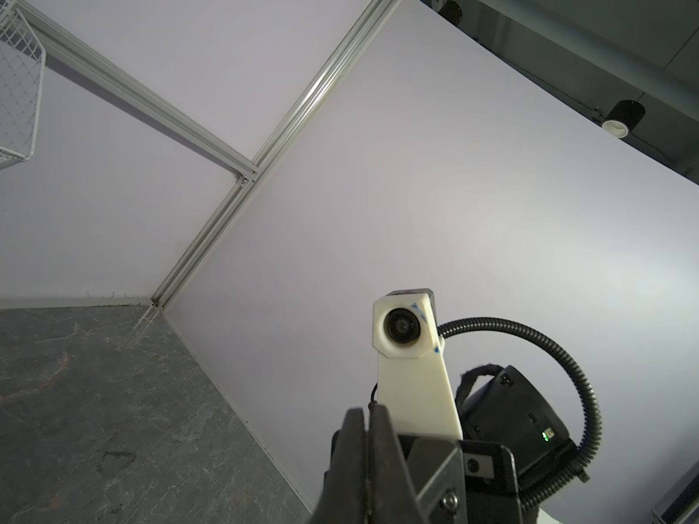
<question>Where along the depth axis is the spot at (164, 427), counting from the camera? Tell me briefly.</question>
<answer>Seen from the camera, the spot at (164, 427) lies at a depth of 51.6 centimetres.</answer>
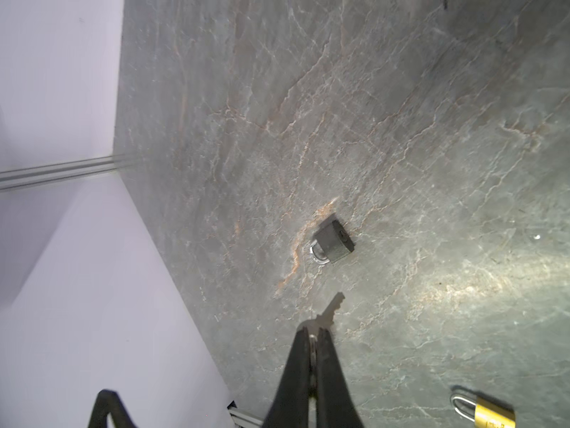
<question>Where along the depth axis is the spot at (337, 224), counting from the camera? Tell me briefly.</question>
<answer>Seen from the camera, the spot at (337, 224) lies at a depth of 22.4 centimetres.</answer>
